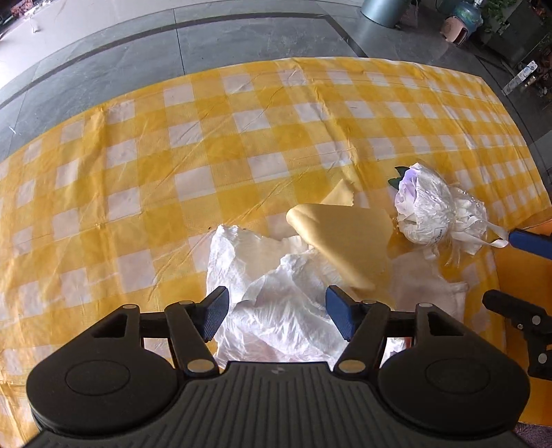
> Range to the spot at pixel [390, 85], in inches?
Approximately 10.9 in.
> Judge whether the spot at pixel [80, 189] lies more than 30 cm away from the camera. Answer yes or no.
No.
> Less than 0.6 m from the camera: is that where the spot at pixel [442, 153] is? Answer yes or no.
Yes.
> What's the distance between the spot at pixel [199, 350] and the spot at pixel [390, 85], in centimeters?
Approximately 35.3 cm.
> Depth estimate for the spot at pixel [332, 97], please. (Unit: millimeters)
Approximately 248 mm.
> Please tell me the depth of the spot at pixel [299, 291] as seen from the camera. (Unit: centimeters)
Approximately 13.5 cm.
